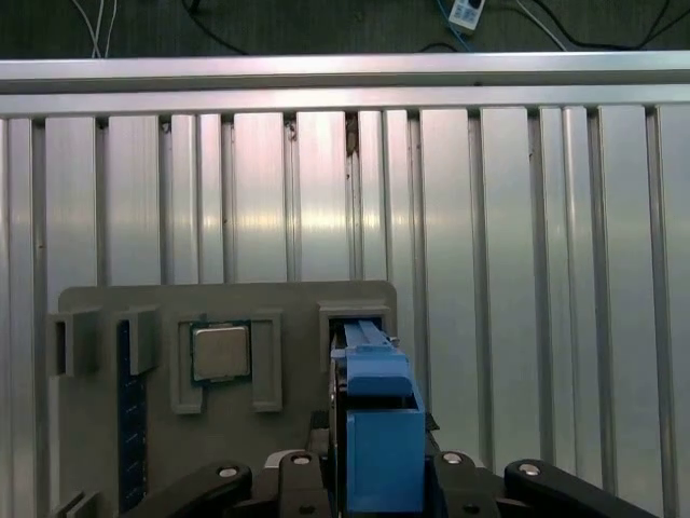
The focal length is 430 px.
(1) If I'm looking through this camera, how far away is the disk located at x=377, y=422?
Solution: Approximately 11.3 centimeters.
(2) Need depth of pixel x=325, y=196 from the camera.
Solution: Approximately 27.5 centimeters.
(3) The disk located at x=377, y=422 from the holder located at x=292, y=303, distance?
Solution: Approximately 15.6 centimeters.
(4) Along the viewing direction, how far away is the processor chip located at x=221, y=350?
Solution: Approximately 25.3 centimeters.
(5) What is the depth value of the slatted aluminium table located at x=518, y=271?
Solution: Approximately 27.7 centimeters.
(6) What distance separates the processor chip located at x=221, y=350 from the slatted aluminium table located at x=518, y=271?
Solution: Approximately 19.3 centimeters.
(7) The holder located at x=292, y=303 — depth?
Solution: Approximately 26.3 centimeters.
